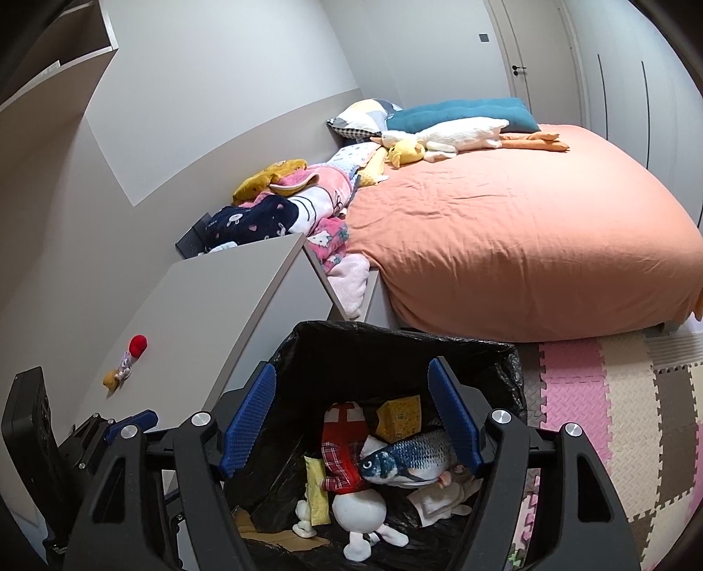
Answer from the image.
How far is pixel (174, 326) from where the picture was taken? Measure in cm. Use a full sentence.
Relative to the camera, pixel (174, 326) sits at a depth of 41.1 centimeters.

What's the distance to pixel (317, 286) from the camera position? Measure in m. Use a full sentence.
Relative to the camera, pixel (317, 286) sits at a depth of 0.517 meters.

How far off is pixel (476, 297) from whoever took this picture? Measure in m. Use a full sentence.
Pixel (476, 297) lies at roughly 0.776 meters from the camera.

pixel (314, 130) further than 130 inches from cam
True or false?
False.

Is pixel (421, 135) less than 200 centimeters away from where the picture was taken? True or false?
True.

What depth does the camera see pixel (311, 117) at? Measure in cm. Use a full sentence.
Along the camera's viewing axis, pixel (311, 117) is 138.0 centimeters out.

